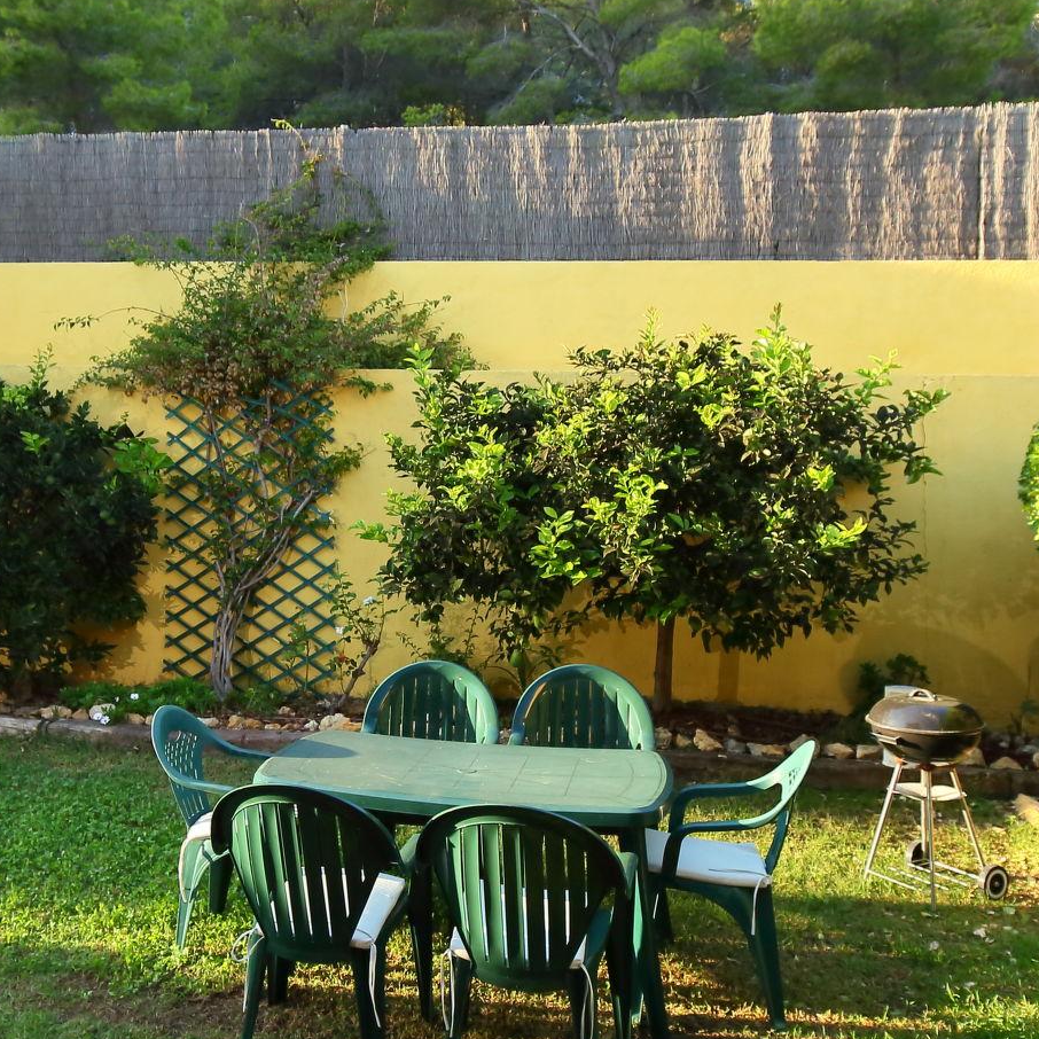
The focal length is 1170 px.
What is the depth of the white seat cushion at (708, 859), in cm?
313.3
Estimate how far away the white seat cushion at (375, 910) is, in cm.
279.5
